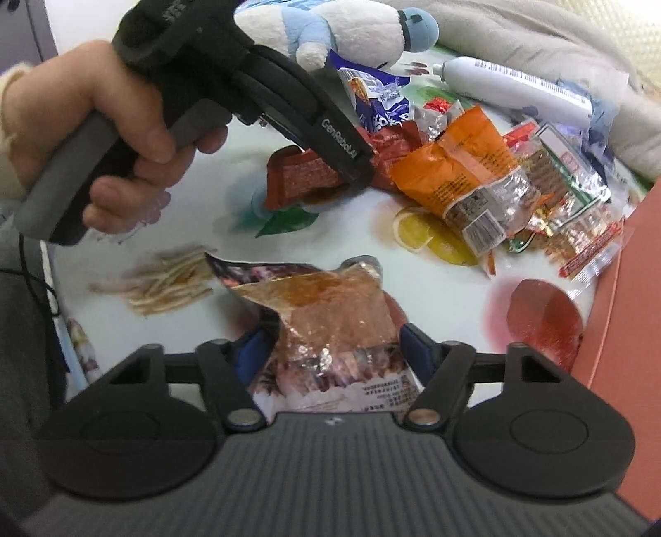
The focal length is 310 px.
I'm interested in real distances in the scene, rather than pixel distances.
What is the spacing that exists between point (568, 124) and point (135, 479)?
1.547ft

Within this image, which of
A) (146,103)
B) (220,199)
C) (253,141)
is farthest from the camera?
(253,141)

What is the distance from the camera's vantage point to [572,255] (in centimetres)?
21.7

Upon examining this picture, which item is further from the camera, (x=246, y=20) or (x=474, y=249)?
(x=246, y=20)

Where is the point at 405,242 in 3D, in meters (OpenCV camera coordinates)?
(0.050, -0.010, 0.215)

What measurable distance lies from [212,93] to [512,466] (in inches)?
6.45

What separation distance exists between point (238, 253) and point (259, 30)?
0.717 ft

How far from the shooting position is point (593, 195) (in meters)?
0.221

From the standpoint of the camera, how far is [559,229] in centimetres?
21.2

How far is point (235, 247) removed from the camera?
19.9 cm

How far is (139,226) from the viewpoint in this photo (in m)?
0.195

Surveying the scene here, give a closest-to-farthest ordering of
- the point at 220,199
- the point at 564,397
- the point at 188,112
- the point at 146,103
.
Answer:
the point at 564,397 < the point at 146,103 < the point at 188,112 < the point at 220,199

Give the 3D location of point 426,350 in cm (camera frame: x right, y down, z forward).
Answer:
(3.1, 3.2, 9.8)

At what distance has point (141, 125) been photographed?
0.330 ft

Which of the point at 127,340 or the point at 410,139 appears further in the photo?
the point at 410,139

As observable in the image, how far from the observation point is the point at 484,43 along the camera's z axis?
414 millimetres

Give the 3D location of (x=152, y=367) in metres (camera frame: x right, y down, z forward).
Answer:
(-0.051, 0.031, 0.071)

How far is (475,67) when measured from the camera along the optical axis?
316mm

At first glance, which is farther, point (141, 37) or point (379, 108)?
point (379, 108)

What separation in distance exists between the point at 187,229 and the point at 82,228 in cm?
8.4

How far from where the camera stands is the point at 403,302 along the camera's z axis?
0.620ft

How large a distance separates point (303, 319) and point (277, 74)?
0.099 m

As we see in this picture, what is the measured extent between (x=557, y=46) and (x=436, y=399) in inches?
25.96
